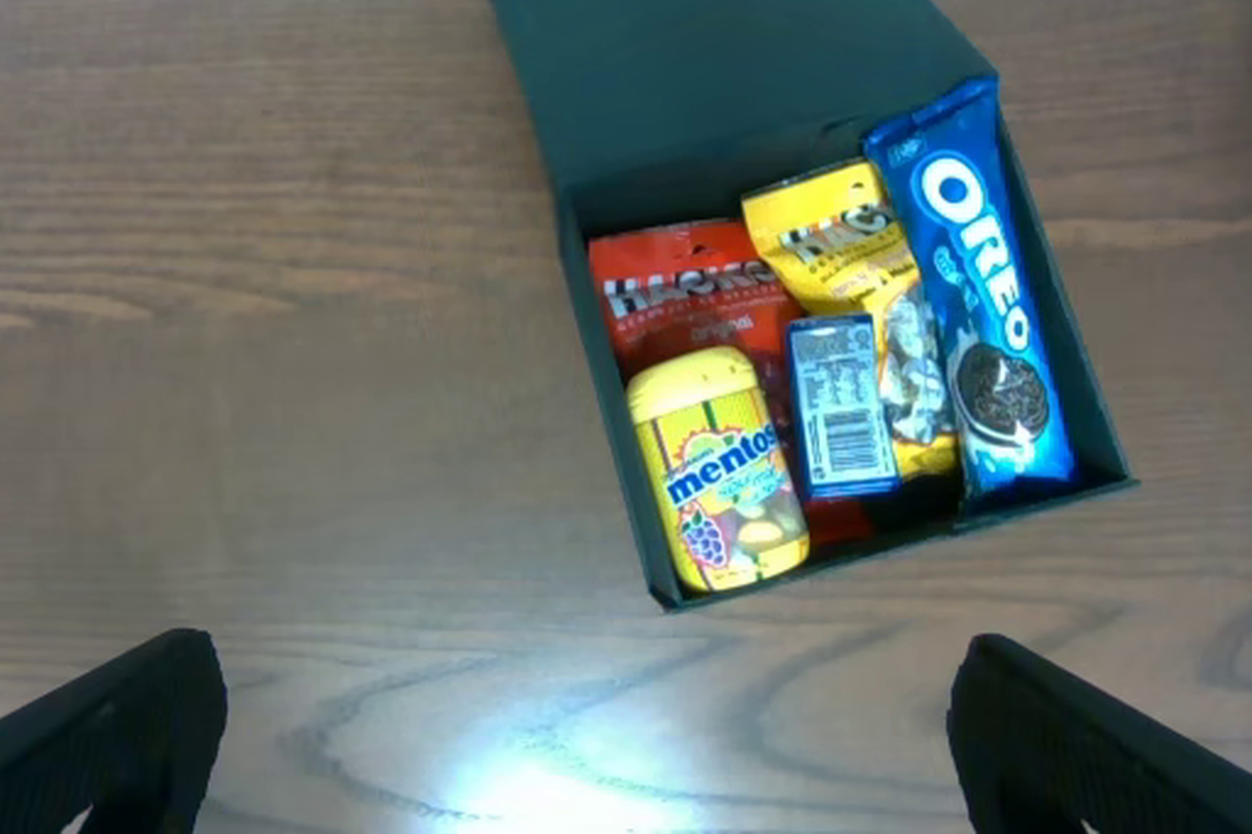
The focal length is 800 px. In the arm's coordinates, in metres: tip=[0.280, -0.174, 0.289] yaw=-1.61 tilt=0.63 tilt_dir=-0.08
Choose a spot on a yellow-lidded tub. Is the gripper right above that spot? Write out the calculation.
Yellow-lidded tub: pixel (712, 453)
Where the gripper would land: (557, 566)
Gap right in the picture ≈ 0.058 m
Gap up in the picture ≈ 0.047 m
Picture right, in the arm's axes = (cos(yaw), sin(yaw)) = (cos(-1.61), sin(-1.61)) = (-0.039, -0.999)
Picture up, in the arm's axes = (-sin(yaw), cos(yaw)) = (0.999, -0.039)
Move = gap right × picture right + gap up × picture up = 0.058 × (-0.039, -0.999) + 0.047 × (0.999, -0.039) = (0.045, -0.060) m
Goal = tip + move = (0.280, -0.174) + (0.045, -0.060) = (0.325, -0.234) m
Length of the move = √(0.045² + (-0.060)²) = 0.075 m
Lined up (within 0.02 m)? 0.075 ≥ 0.02, so no
